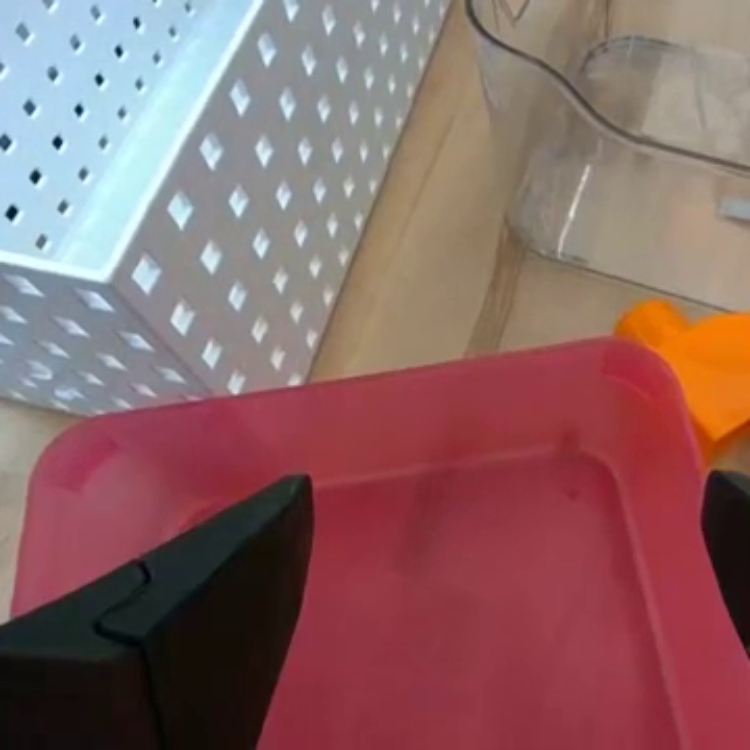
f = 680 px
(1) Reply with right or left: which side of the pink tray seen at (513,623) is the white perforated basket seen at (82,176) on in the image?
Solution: left
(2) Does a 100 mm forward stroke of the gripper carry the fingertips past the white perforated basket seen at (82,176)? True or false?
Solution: false
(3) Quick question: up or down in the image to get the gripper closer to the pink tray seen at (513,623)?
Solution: down
